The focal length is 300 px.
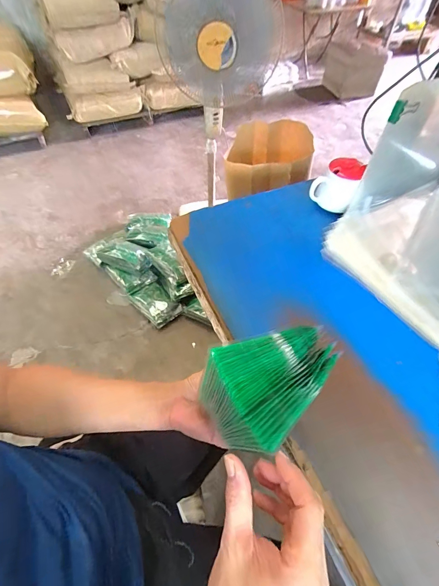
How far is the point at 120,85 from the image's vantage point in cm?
200.4

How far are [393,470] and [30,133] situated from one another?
9.077 feet

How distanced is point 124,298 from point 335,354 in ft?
4.077

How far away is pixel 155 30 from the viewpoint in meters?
1.606

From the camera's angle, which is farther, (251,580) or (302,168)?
(302,168)

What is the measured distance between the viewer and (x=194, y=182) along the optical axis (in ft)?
6.052

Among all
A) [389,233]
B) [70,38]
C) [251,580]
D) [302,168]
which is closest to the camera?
[251,580]

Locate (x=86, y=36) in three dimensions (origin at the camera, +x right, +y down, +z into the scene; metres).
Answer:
(-0.811, -1.564, 1.831)

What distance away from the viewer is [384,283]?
1.762 ft

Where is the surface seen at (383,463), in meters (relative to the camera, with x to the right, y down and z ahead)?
(0.222, 0.231, 0.405)

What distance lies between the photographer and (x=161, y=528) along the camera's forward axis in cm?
46.1

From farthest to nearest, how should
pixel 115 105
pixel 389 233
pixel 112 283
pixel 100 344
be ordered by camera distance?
pixel 115 105 > pixel 112 283 > pixel 100 344 > pixel 389 233

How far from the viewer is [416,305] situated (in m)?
0.516

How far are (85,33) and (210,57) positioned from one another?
1453mm

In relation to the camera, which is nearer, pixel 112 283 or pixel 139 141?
pixel 112 283

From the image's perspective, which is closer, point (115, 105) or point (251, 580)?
point (251, 580)

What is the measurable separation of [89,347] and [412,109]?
1322 mm

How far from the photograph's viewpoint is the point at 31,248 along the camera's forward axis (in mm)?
1685

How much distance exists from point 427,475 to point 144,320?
1157 mm

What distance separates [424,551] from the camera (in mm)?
341

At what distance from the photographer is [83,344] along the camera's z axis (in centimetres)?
133.5

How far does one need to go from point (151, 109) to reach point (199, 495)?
2.374 metres

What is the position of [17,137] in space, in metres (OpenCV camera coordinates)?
(-1.461, -1.123, 2.163)
